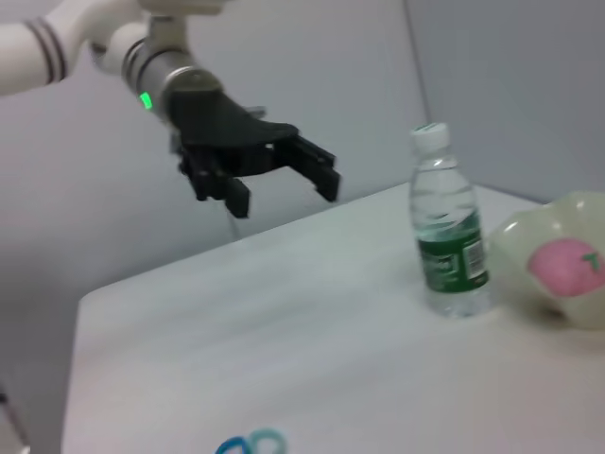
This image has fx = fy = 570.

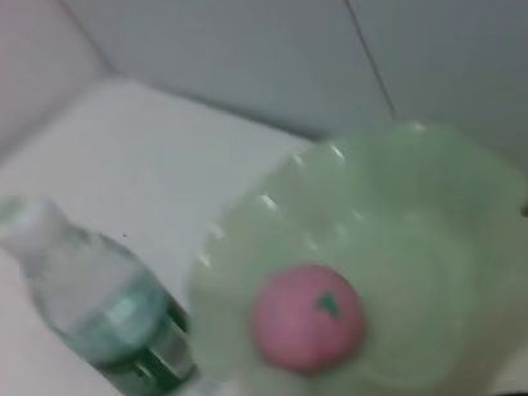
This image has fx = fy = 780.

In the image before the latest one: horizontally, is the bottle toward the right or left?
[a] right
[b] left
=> [a]
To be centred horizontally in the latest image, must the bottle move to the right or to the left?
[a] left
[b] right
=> [b]
